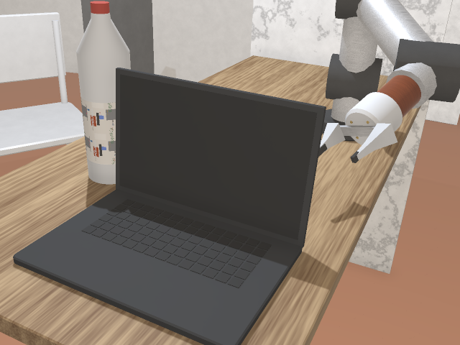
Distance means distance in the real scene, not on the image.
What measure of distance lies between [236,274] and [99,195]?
0.325 m

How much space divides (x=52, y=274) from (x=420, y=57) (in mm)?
691

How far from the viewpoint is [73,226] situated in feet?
2.470

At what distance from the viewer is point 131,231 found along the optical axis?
0.747 meters

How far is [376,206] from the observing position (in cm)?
186.0

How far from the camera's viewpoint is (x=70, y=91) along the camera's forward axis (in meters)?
3.840

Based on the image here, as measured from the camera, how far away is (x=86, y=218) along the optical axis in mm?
774

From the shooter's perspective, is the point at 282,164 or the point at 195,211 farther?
the point at 195,211

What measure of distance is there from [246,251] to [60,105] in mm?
1726

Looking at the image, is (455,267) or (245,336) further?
(455,267)

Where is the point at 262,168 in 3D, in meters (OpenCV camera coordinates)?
(0.048, -0.006, 0.719)

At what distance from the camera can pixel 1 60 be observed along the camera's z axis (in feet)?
6.614

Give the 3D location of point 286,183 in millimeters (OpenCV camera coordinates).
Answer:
(81, 16, 709)

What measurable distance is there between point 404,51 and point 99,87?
0.530 m

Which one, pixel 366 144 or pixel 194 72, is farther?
pixel 194 72

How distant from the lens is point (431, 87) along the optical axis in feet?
2.798

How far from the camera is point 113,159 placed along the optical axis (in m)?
0.881

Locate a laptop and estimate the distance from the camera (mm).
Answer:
(192,208), 799 mm
